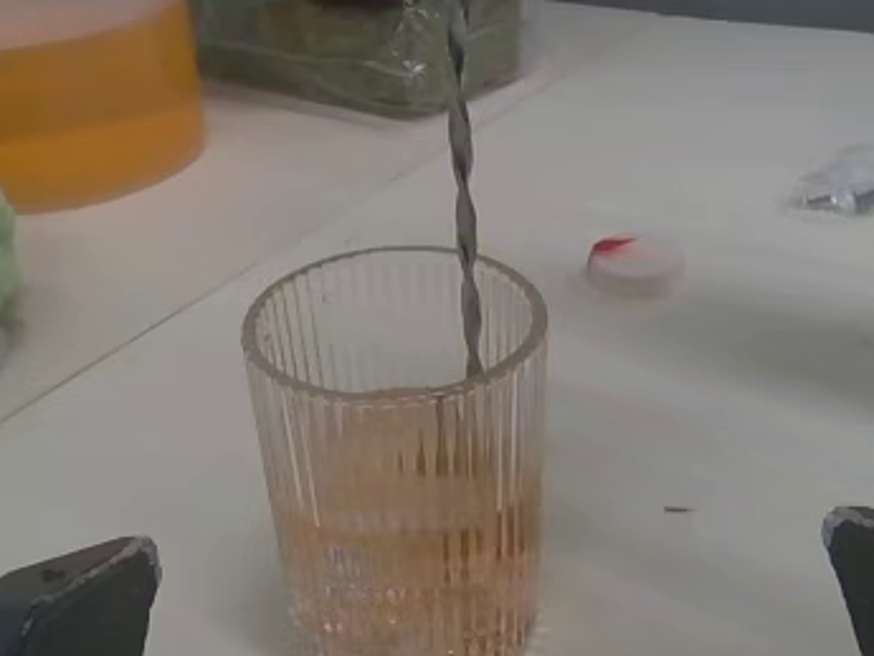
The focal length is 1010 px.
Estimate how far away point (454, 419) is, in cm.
20.6
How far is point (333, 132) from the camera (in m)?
0.57
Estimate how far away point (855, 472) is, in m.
0.31
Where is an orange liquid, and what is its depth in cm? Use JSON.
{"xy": [89, 92], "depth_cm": 48.4}
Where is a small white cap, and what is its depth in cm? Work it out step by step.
Pixel: (632, 264)
Endpoints: (586, 267), (685, 267)
Span in pixels = 685 - 586 = 99 px
Actual span: about 4.0 cm
Depth = focal length * actual span / span in pixels = 1010 * 4.0 / 99 = 40.8 cm
